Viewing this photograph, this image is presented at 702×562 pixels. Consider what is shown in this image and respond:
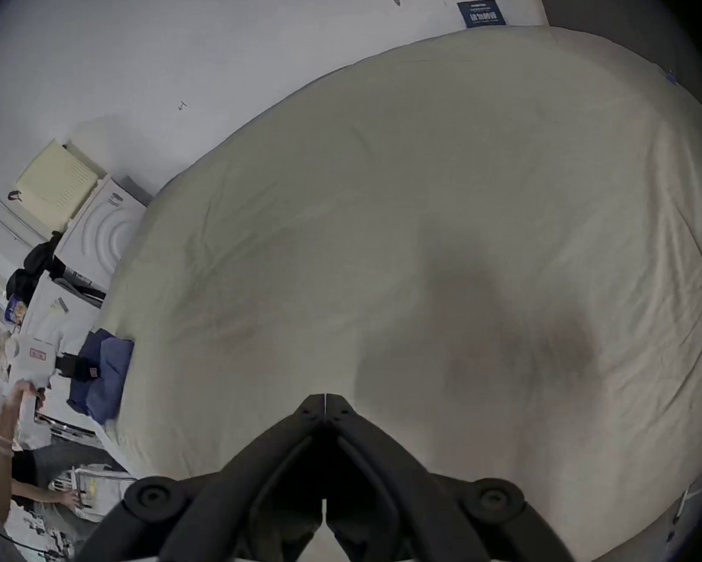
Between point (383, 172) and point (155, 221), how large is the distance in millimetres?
838

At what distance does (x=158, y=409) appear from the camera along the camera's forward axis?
22.9cm

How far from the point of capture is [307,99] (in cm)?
55.4

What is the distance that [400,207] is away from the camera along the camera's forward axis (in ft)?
0.69

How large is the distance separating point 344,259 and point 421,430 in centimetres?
14.3

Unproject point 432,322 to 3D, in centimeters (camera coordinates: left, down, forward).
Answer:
(-5.3, 2.6, 15.5)

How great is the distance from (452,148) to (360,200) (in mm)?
114

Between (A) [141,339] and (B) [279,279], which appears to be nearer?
(B) [279,279]

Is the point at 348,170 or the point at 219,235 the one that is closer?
the point at 348,170

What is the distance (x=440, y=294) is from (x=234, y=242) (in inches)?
10.41

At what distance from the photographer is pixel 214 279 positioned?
28.5cm

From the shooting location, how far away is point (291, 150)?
37.8cm

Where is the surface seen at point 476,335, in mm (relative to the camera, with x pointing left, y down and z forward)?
(-78, 33, 139)

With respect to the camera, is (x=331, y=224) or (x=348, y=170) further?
(x=348, y=170)

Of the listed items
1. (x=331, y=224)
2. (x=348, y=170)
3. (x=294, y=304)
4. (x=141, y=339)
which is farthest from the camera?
(x=141, y=339)

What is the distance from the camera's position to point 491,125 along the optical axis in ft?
0.70

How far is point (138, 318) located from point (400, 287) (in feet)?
1.66

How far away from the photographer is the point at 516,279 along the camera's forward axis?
0.466 feet

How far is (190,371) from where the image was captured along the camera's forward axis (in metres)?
0.23

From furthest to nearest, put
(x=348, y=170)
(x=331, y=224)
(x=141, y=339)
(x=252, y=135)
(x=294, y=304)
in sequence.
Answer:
(x=252, y=135)
(x=141, y=339)
(x=348, y=170)
(x=331, y=224)
(x=294, y=304)

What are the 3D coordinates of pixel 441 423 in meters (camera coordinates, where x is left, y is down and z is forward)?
(-0.055, 0.082, 0.123)

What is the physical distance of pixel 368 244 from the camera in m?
0.21

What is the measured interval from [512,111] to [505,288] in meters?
0.24
